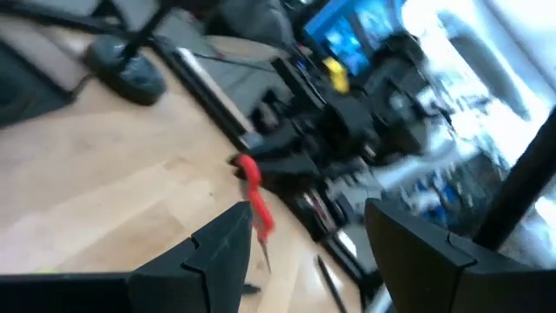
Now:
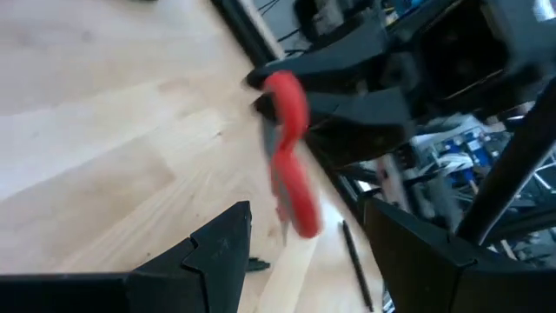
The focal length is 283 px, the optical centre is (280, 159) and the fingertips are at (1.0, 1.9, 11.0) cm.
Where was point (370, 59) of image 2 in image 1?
[293, 140]
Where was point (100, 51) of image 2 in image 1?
[125, 145]
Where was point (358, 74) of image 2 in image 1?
[289, 147]
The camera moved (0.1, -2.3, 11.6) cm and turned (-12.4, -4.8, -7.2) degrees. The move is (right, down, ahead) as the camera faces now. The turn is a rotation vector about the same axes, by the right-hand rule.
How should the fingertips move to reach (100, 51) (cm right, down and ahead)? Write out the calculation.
Same point in image 1: (125, 145)
Lens distortion: small
Without the rotation = (125, 145) rotated by (12.4, 4.8, 7.2) degrees = (156, 66)
Parallax in x = 156 - 100 = 56 px
Pixels from centre = 156 - 280 = -124 px
Depth = (focal length · move right - pixels from centre · move ahead) / parallax = (283 · 0.1 - (-124) · 11.6) / 56 = (28.3 - (-1438.4)) / 56 = 1466.7 / 56 = 26.2 cm
Right of the camera ≈ -16.9 cm
Down from the camera ≈ -10.1 cm
Offset = (right, down, depth) - fingertips = (-16.9, -10.1, 26.2) - (1.0, 1.9, 11.0) = (-17.9, -12.0, 15.2) cm
Would closing now pinch that exact spot? no
